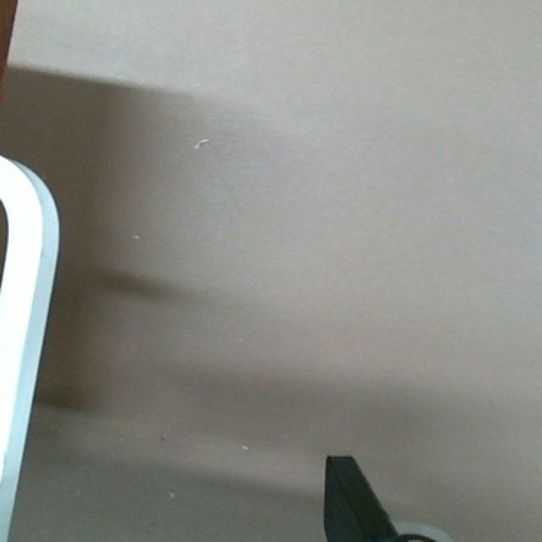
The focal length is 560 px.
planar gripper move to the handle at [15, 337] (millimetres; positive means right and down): -28, -50
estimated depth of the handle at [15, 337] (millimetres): 116
